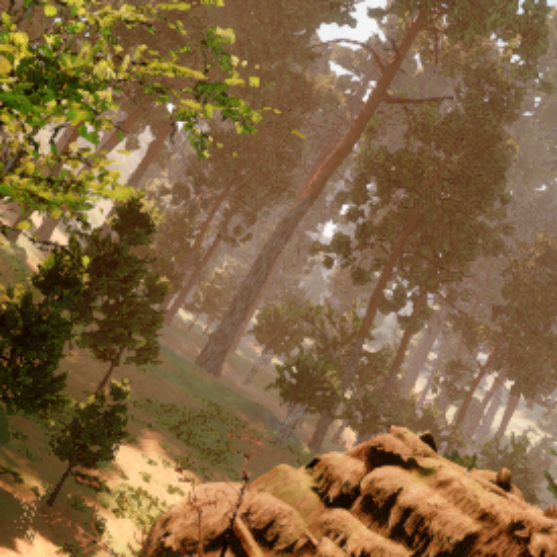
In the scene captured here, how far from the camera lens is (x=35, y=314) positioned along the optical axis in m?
17.2

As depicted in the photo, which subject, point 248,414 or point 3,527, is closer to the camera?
point 3,527

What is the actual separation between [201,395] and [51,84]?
30.8m

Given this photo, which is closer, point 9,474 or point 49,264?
point 49,264

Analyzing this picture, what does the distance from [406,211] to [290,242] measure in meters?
34.6

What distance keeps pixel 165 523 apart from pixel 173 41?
36.5 m

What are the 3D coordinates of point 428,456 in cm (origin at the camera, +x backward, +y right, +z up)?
(-1000, 222, -248)

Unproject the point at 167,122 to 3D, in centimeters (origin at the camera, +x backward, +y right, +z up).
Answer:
(-5053, -876, 1266)

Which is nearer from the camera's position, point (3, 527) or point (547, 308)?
point (3, 527)

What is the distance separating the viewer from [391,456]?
10.2 meters

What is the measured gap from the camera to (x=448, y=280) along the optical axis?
166 ft

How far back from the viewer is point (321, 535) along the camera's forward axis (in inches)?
373

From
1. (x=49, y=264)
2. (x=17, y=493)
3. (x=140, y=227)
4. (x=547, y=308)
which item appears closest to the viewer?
(x=49, y=264)

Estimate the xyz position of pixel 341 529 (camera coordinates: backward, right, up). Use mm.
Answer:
(-9354, 874, -3207)

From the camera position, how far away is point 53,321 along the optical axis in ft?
56.2

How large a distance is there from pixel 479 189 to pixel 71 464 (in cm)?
3232

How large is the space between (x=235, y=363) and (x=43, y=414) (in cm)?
3559

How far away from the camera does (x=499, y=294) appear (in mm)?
73071

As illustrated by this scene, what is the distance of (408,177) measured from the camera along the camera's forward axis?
42179 millimetres

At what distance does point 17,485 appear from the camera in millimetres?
19588

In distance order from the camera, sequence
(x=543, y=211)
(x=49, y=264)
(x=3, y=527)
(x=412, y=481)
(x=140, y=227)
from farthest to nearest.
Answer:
(x=543, y=211) → (x=140, y=227) → (x=3, y=527) → (x=49, y=264) → (x=412, y=481)

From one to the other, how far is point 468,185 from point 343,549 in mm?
39480

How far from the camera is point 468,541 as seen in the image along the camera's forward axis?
28.3 feet
